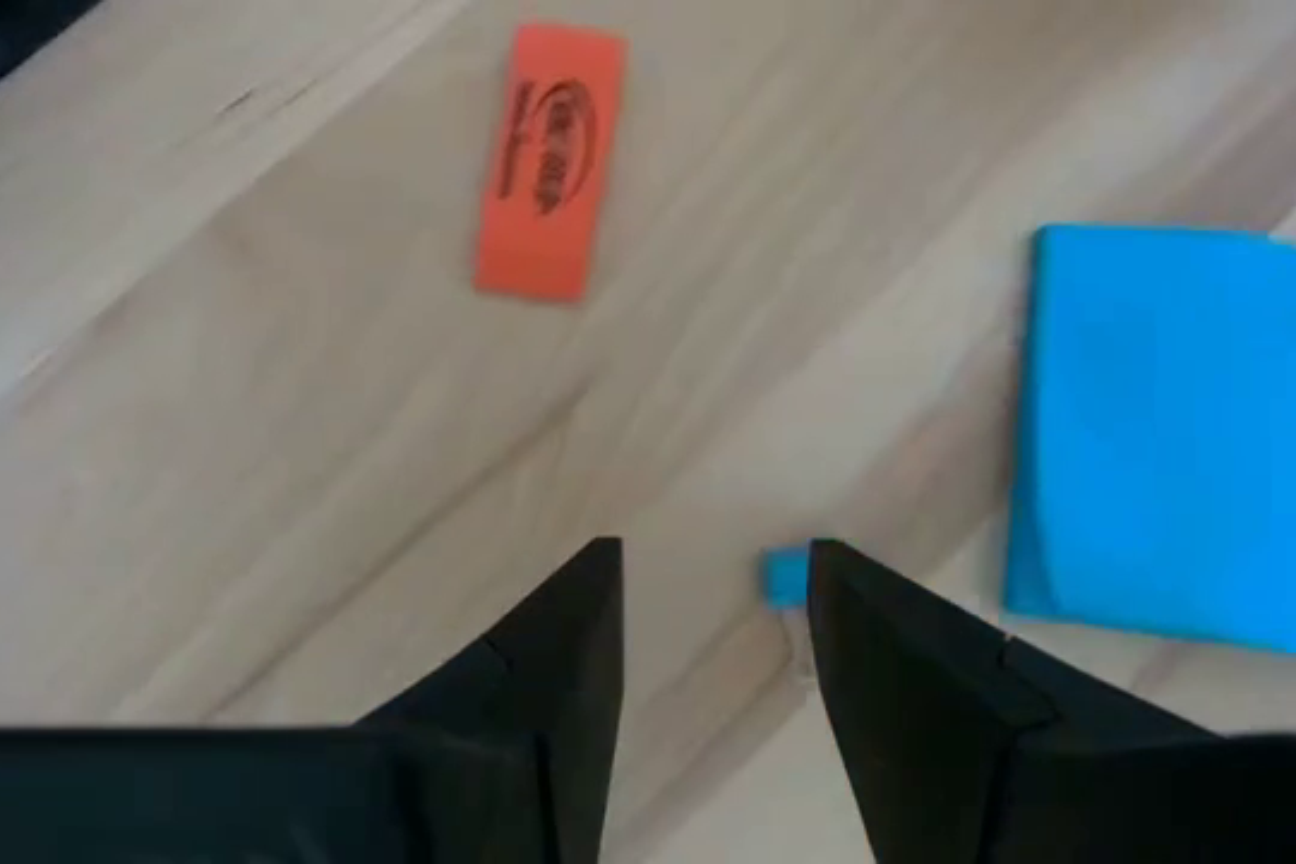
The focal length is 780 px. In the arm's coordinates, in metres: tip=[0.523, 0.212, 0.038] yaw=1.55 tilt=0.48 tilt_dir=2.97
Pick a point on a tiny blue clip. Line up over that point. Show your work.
Tiny blue clip: at (786, 577)
Going straight down, the gripper lands at: (680, 557)
Offset right in the image ≈ 0.019 m
Offset up in the image ≈ -0.004 m
Image right, in the arm's axes = (cos(yaw), sin(yaw)) = (cos(1.55), sin(1.55)) = (0.021, 1.000)
Image up, in the arm's axes = (-sin(yaw), cos(yaw)) = (-1.000, 0.021)
Move = offset right × image right + offset up × image up = 0.019 × (0.021, 1.000) + (-0.004) × (-1.000, 0.021) = (0.004, 0.019) m
Goal = tip + move = (0.523, 0.212) + (0.004, 0.019) = (0.527, 0.231) m
Distance to move = √(0.004² + 0.019²) = 0.019 m
Lined up before moving (within 0.02 m)? 0.019 < 0.02, so yes
